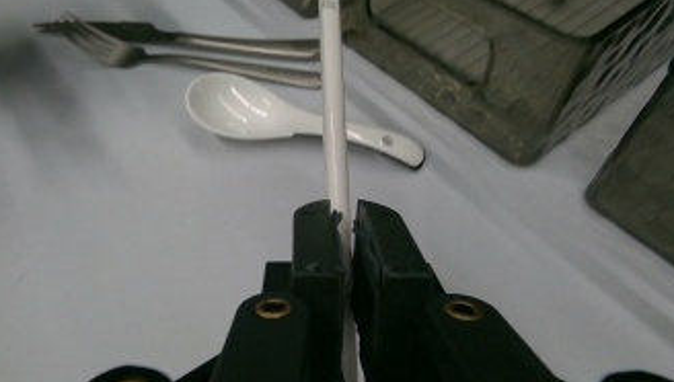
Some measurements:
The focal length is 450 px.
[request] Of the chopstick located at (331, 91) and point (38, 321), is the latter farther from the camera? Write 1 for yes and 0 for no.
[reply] 1
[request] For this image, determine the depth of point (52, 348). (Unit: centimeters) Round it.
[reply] 19
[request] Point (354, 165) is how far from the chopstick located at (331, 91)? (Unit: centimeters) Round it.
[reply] 13
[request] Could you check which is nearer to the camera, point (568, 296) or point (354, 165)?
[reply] point (568, 296)
